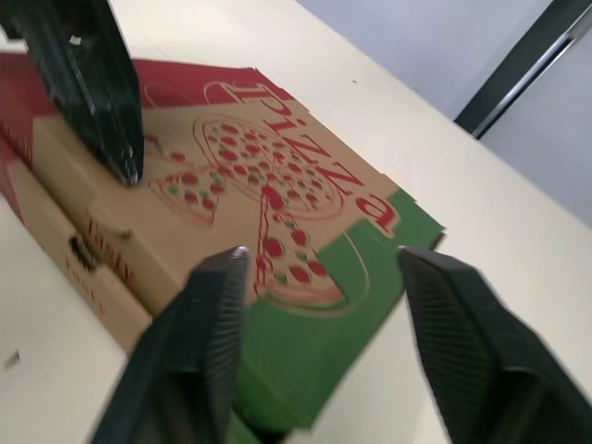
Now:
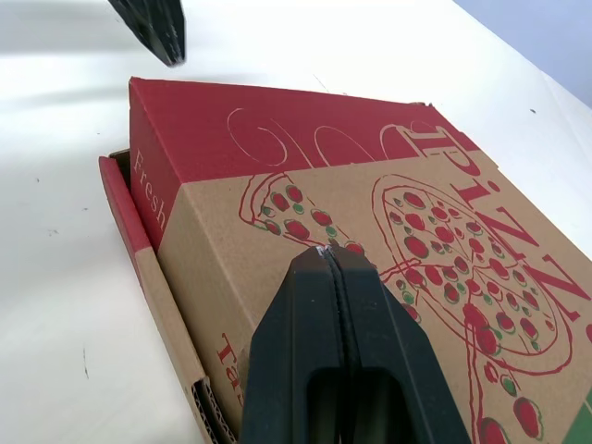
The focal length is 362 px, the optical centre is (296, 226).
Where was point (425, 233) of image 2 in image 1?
[236, 148]
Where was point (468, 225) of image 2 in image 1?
[274, 144]
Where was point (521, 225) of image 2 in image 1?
[319, 145]
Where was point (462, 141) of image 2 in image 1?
[279, 94]
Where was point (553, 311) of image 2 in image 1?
[333, 190]
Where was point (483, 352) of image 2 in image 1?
[273, 209]
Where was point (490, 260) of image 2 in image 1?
[288, 163]
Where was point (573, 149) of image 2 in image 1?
[380, 101]
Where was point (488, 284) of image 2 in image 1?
[284, 176]
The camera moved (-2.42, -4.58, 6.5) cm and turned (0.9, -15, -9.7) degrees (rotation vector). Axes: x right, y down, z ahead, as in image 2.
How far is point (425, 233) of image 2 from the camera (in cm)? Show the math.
Same point in image 1: (236, 148)
Lens distortion: small
With the camera's turn undone = (236, 148) rotated by (-0.9, 15, 9.7) degrees = (344, 153)
Disparity in x = 344 - 425 = -81 px
Pixels from centre = 344 - 296 = 48 px
Depth = (focal length * move right - pixels from centre * move ahead) / disparity = (362 * (-2.42) - 48 * 6.5) / (-81) = (-876.04 - 312) / (-81) = -1188.04 / (-81) = 14.7 cm
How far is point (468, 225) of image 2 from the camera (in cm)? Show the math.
Same point in image 1: (274, 144)
Lens distortion: small
With the camera's turn undone = (274, 144) rotated by (-0.9, 15, 9.7) degrees = (383, 154)
Disparity in x = 383 - 468 = -85 px
Pixels from centre = 383 - 296 = 87 px
Depth = (focal length * move right - pixels from centre * move ahead) / disparity = (362 * (-2.42) - 87 * 6.5) / (-85) = (-876.04 - 565.5) / (-85) = -1441.54 / (-85) = 17.0 cm
